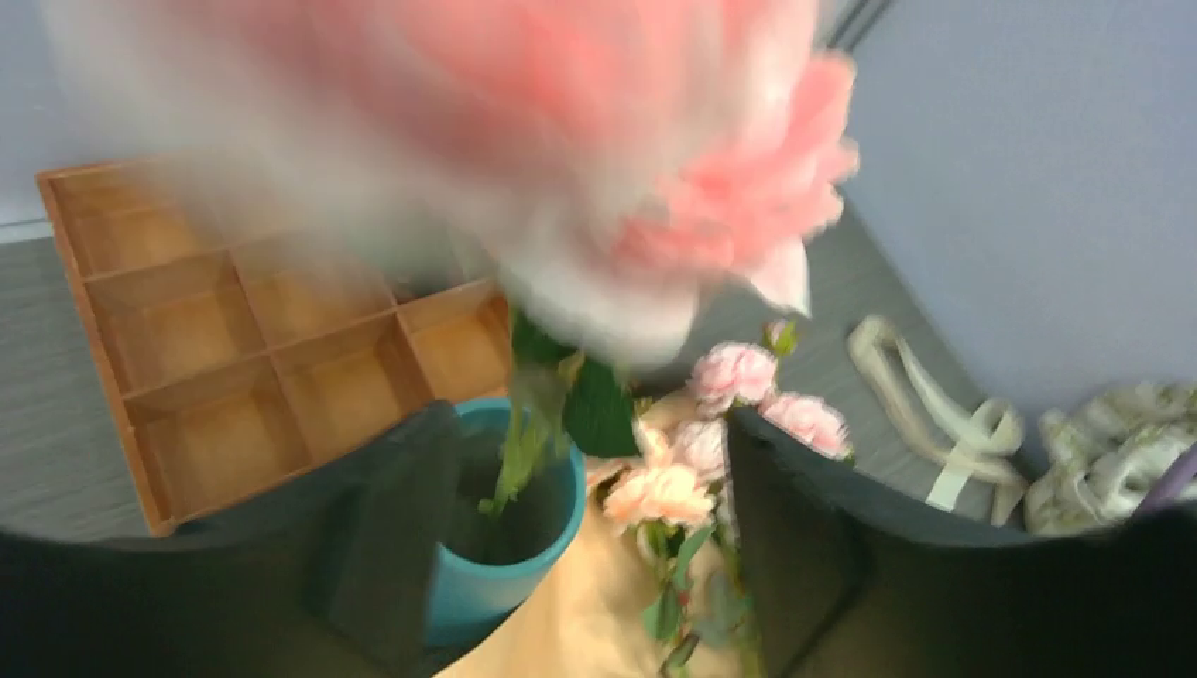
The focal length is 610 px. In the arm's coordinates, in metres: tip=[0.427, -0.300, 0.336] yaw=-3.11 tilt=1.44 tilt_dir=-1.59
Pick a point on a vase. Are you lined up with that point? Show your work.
Vase: at (480, 589)
Going straight down, the gripper lands at: (444, 606)
Gap right in the image ≈ -0.006 m, after correcting for the viewing angle (in raw pixels, the point is right of the landing spot)
Gap up in the image ≈ -0.022 m, after correcting for the viewing angle (in raw pixels, the point is above the landing spot)
Image right, in the arm's axes = (cos(yaw), sin(yaw)) = (cos(-3.11), sin(-3.11)) = (-1.000, -0.032)
Image up, in the arm's axes = (-sin(yaw), cos(yaw)) = (0.032, -1.000)
Move = gap right × image right + gap up × image up = -0.006 × (-1.000, -0.032) + (-0.022) × (0.032, -1.000) = (0.005, 0.022) m
Goal = tip + move = (0.427, -0.300) + (0.005, 0.022) = (0.432, -0.278) m
Distance to move = √(0.005² + 0.022²) = 0.023 m
Lined up (within 0.02 m)? 0.023 ≥ 0.02, so no
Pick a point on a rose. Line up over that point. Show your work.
Rose: at (799, 413)
Going straight down, the gripper lands at: (444, 606)
Gap right in the image ≈ 0.220 m
Gap up in the image ≈ 0.121 m
Image right, in the arm's axes = (cos(yaw), sin(yaw)) = (cos(-3.11), sin(-3.11)) = (-1.000, -0.032)
Image up, in the arm's axes = (-sin(yaw), cos(yaw)) = (0.032, -1.000)
Move = gap right × image right + gap up × image up = 0.220 × (-1.000, -0.032) + 0.121 × (0.032, -1.000) = (-0.216, -0.128) m
Goal = tip + move = (0.427, -0.300) + (-0.216, -0.128) = (0.211, -0.428) m
Distance to move = √((-0.216)² + (-0.128)²) = 0.251 m
Lined up to begin with (within 0.02 m)? 0.251 ≥ 0.02, so no
